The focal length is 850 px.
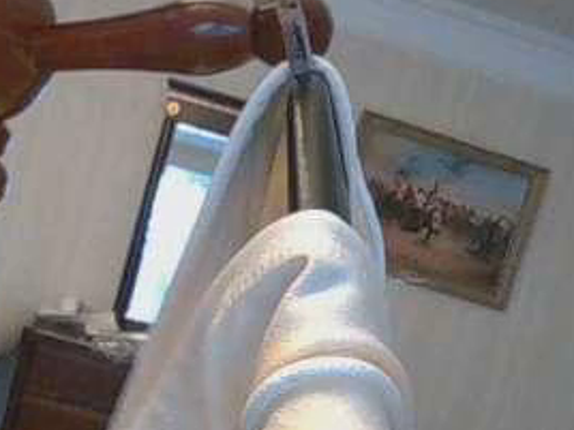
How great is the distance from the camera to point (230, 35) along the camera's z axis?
334 millimetres

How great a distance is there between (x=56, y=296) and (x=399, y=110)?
1.558 m

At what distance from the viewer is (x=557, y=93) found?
3549mm

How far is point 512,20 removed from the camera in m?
3.479

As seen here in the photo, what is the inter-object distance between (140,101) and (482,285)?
1568mm

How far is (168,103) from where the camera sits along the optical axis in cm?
335.2

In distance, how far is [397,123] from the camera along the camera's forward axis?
11.372ft

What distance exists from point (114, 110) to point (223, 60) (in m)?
3.113

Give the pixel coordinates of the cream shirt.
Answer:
(324,375)

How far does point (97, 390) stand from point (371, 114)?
1.532 metres

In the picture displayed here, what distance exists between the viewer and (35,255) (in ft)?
10.869

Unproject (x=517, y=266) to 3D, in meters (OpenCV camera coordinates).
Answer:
(0.954, 0.217, 3.498)

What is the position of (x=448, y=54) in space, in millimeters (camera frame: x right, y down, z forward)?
(653, -639, 3509)

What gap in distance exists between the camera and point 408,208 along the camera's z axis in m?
3.459

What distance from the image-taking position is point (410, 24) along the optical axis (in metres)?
3.497
